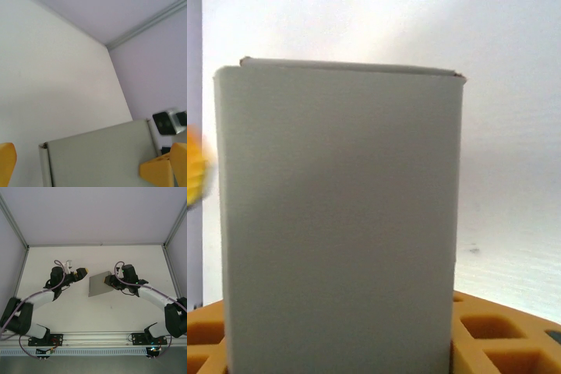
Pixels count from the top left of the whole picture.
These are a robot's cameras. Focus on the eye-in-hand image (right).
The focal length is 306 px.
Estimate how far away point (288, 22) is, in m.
0.370
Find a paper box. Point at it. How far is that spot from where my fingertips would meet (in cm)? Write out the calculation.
Where the fingertips would meet: at (350, 302), depth ≈ 9.4 cm
Paper box: at (337, 210), depth ≈ 5.6 cm
Ahead = object depth - fingertip depth = 5.6 - 9.4 = -3.8 cm
Right of the fingertips ≈ -0.3 cm
Down from the fingertips ≈ -3.1 cm
Straight-line distance = sqrt(ahead^2 + right^2 + down^2) = sqrt((-3.8)^2 + (-0.3)^2 + (-3.1)^2) = 4.9 cm
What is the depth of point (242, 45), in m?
0.479
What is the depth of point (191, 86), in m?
0.607
